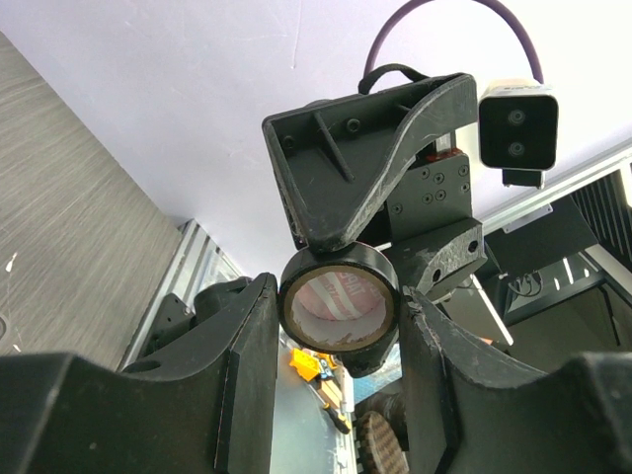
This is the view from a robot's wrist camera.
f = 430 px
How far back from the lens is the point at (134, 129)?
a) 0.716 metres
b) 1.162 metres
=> a
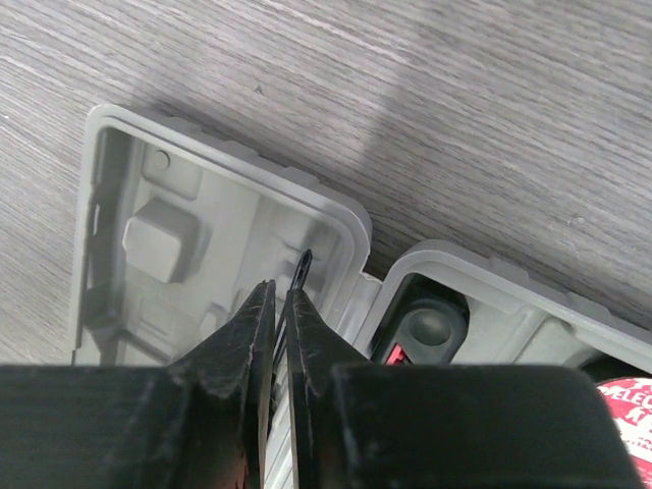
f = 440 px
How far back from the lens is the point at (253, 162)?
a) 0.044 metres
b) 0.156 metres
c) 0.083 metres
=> b
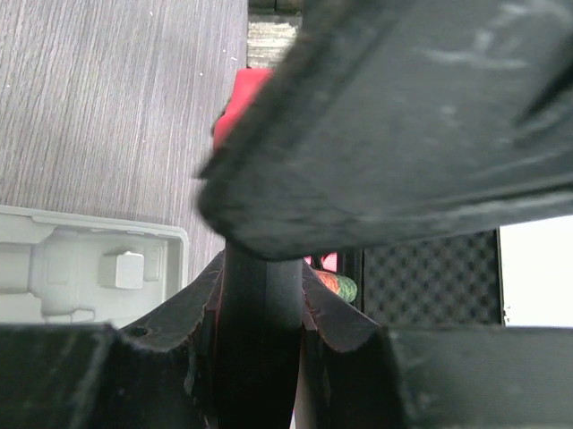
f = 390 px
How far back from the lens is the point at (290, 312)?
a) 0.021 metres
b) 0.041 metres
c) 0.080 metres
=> c
